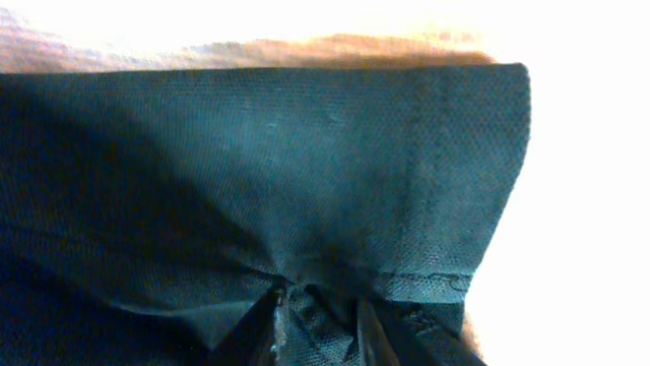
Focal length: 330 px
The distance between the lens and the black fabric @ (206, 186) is 0.097m.
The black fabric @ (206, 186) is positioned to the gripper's left.
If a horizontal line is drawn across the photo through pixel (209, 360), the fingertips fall above it.
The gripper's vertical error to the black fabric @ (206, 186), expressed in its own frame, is 0.030m up.
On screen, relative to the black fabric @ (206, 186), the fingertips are lower.
